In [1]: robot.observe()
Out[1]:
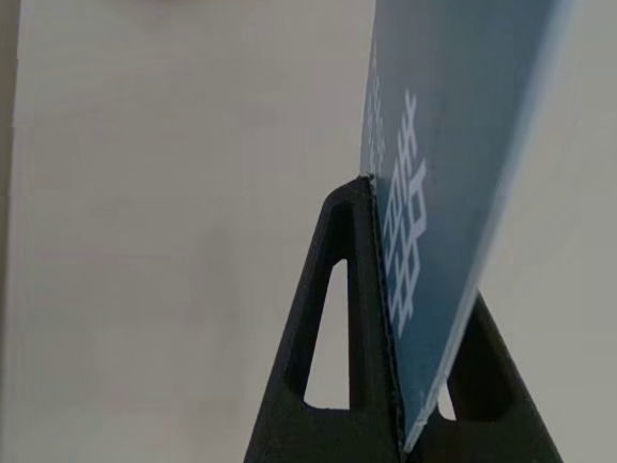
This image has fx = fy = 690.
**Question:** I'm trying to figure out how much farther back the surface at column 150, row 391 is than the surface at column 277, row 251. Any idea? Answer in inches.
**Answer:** 4.3 inches.

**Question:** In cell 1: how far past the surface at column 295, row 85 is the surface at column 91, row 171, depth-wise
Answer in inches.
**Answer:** 3.8 inches.

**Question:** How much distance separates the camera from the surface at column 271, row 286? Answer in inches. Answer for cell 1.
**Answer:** 12.8 inches.

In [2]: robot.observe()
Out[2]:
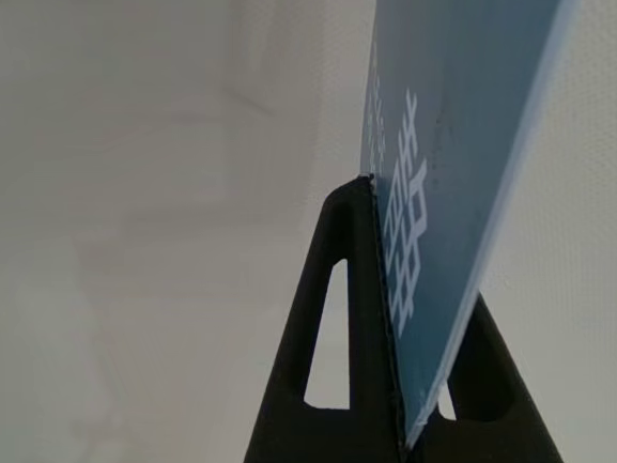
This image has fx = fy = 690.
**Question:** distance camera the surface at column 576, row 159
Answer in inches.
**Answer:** 5.7 inches.

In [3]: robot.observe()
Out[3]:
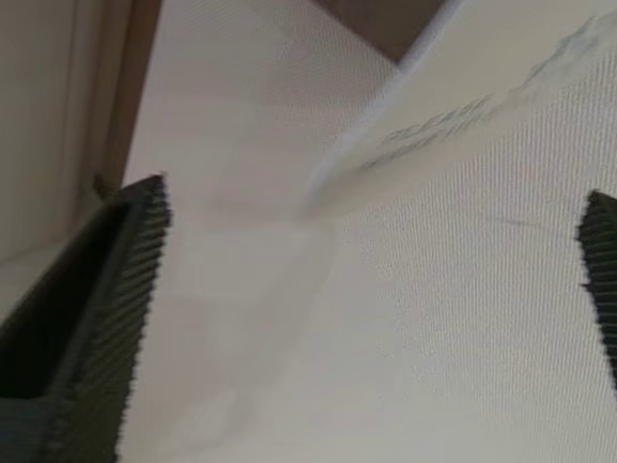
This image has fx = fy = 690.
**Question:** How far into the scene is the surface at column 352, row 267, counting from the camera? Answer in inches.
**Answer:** 11.5 inches.

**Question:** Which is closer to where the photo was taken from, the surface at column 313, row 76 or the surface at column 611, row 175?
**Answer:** The surface at column 611, row 175.

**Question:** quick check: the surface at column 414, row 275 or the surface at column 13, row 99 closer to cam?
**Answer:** The surface at column 414, row 275.

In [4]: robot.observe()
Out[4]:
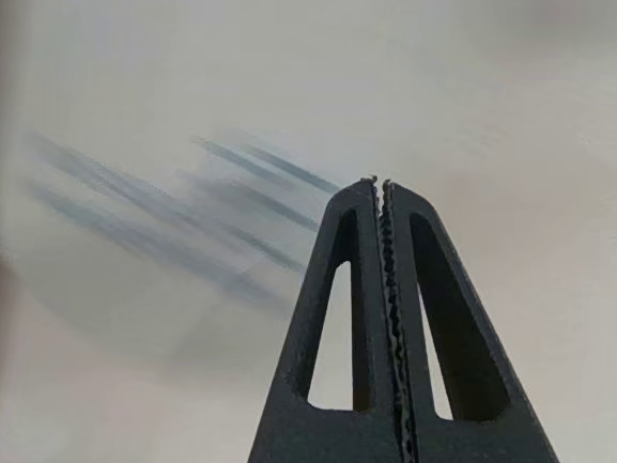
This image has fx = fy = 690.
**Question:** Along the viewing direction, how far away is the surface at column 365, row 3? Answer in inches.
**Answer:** 8.4 inches.

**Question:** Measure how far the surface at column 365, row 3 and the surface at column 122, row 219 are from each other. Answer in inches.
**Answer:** 4.7 inches.

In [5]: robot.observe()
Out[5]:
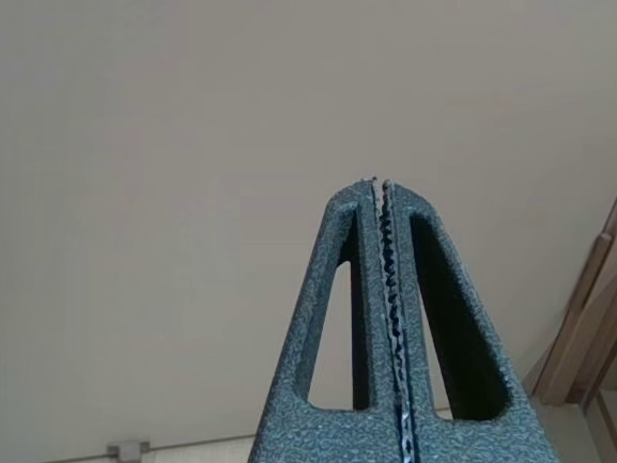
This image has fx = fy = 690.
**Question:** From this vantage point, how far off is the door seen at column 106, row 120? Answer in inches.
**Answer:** 24.6 inches.

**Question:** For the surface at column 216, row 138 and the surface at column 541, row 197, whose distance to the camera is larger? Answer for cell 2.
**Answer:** The surface at column 216, row 138.

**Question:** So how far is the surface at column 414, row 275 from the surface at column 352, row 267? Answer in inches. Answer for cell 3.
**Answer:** 1.2 inches.

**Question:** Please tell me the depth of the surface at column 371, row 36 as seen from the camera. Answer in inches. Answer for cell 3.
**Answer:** 8.2 inches.

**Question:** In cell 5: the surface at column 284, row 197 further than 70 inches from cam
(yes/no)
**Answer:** No.

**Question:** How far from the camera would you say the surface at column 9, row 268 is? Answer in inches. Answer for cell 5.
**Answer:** 27.3 inches.

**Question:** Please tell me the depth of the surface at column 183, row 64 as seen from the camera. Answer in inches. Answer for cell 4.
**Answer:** 9.6 inches.

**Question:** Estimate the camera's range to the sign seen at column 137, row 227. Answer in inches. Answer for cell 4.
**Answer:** 10.1 inches.

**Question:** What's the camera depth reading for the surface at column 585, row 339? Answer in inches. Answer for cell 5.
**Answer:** 36.9 inches.

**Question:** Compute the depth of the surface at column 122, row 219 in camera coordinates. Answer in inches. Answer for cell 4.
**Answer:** 10.3 inches.

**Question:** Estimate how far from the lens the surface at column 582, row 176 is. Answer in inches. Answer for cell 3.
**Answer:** 8.3 inches.

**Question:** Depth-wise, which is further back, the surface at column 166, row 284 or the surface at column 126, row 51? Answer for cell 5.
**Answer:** The surface at column 166, row 284.

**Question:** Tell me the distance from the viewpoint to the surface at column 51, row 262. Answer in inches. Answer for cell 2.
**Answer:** 12.1 inches.

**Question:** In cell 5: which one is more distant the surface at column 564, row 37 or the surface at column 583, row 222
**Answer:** The surface at column 583, row 222.

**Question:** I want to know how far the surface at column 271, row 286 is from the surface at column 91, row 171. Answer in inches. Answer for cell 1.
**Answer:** 4.8 inches.

